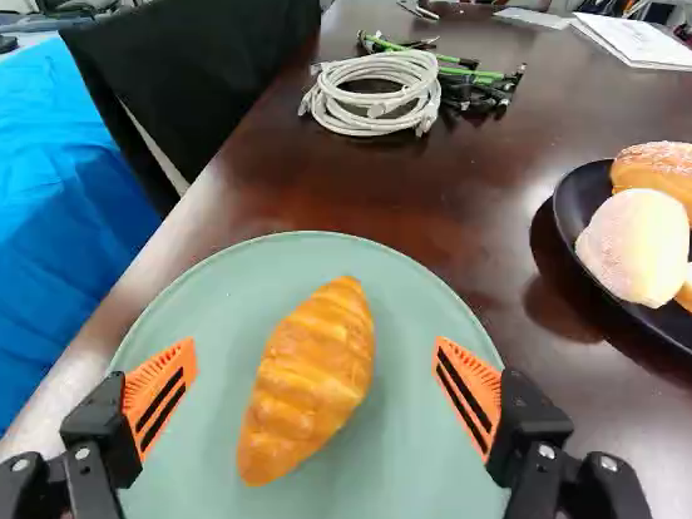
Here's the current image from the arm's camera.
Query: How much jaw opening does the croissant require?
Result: 0.063 metres.
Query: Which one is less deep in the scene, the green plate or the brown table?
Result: The green plate.
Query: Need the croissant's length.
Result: 0.131 metres.
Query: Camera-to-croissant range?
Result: 0.162 metres.
